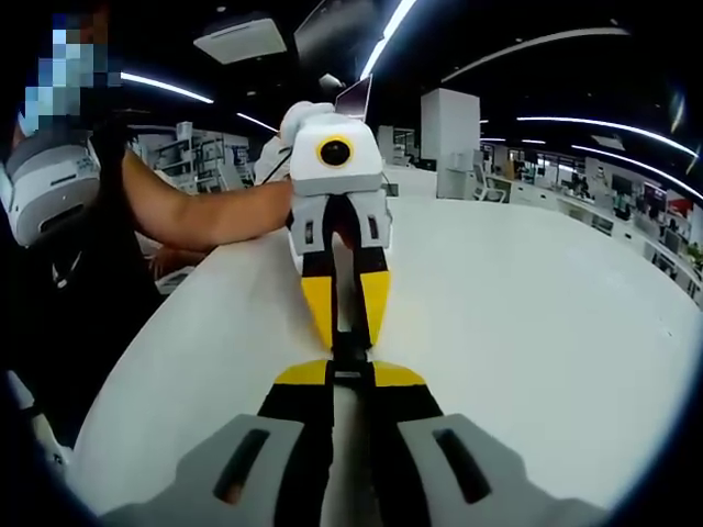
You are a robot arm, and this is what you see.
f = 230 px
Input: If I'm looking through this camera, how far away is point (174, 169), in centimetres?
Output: 406.1 centimetres
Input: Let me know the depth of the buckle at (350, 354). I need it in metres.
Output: 0.126 metres
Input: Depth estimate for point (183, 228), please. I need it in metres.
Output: 0.276 metres
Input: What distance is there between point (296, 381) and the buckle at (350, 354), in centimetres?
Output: 4.5 centimetres
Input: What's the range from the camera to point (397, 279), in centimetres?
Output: 21.6 centimetres
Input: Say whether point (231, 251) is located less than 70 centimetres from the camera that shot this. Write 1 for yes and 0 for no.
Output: 1
